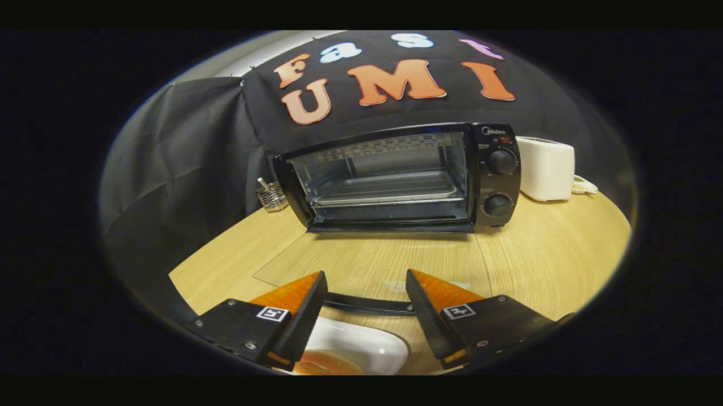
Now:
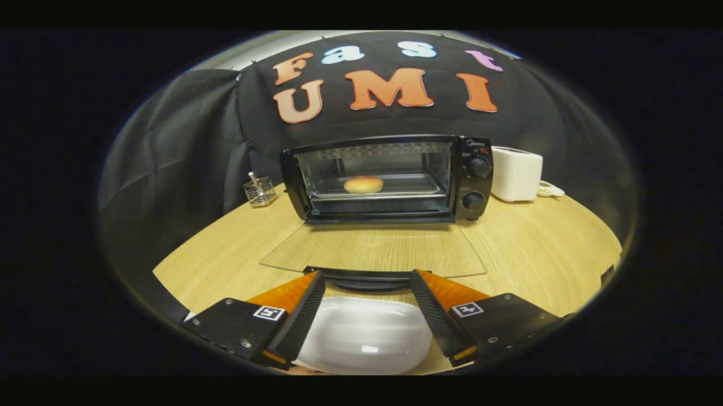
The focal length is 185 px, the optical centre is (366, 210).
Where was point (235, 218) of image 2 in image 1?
[251, 223]
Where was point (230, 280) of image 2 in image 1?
[233, 285]
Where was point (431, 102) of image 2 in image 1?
[444, 93]
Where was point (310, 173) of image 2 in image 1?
[310, 177]
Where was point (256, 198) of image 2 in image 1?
[271, 203]
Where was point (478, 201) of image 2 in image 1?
[503, 205]
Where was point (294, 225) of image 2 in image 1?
[299, 232]
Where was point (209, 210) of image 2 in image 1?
[230, 215]
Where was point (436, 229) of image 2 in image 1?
[452, 240]
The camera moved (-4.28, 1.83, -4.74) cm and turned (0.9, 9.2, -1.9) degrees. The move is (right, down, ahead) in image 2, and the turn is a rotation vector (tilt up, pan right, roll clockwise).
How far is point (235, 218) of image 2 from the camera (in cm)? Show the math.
Match in image 1: (251, 223)
Lens distortion: too large to triangulate
Depth by eye ≈ 55.0 cm
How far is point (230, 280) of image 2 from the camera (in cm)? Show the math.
Match in image 1: (233, 285)
Lens distortion: too large to triangulate
Depth by eye ≈ 24.2 cm
